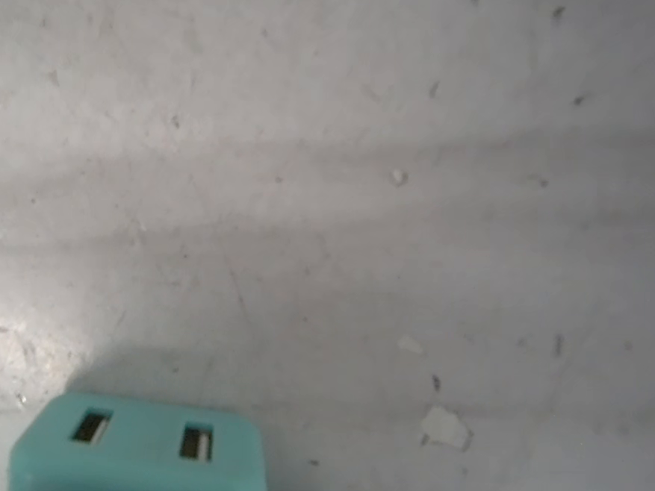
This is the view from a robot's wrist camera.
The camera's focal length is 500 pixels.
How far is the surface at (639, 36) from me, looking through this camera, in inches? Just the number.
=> 3.7
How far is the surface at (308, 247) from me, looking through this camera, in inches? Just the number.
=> 3.6
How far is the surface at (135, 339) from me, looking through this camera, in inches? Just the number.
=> 3.4
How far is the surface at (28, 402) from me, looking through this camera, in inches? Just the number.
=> 3.4
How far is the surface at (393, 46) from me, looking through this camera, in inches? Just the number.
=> 3.5
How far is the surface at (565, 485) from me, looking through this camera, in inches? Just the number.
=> 4.1
